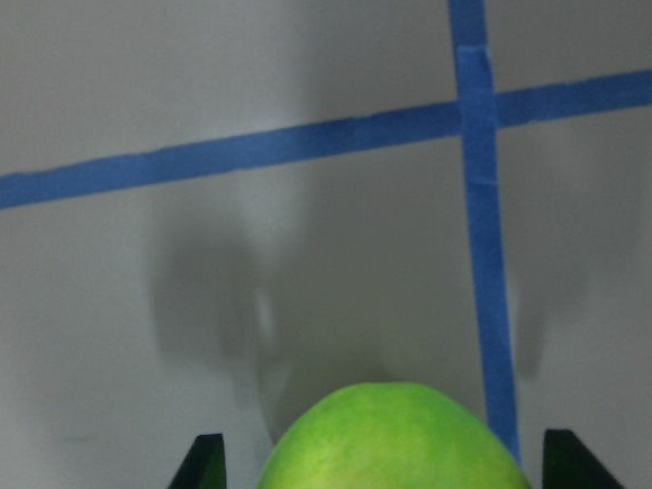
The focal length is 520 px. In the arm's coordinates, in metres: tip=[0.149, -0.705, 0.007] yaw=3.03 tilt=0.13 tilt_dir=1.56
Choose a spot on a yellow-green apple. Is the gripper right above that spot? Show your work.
Yellow-green apple: pixel (395, 463)
Spot straight below the gripper: (376, 410)
Offset right in the picture ≈ 0.000 m
Offset up in the picture ≈ 0.014 m, ignoring height (the point only appears below the landing spot because of the viewpoint)
Picture right, in the arm's axes = (cos(yaw), sin(yaw)) = (cos(3.03), sin(3.03)) = (-0.994, 0.111)
Picture up, in the arm's axes = (-sin(yaw), cos(yaw)) = (-0.111, -0.994)
Move = offset right × picture right + offset up × picture up = 0.000 × (-0.994, 0.111) + 0.014 × (-0.111, -0.994) = (-0.002, -0.014) m
New position = tip + move = (0.149, -0.705) + (-0.002, -0.014) = (0.147, -0.719) m
Distance to move = √((-0.002)² + (-0.014)²) = 0.014 m
Lined up (within 0.02 m)? 0.014 < 0.02, so yes
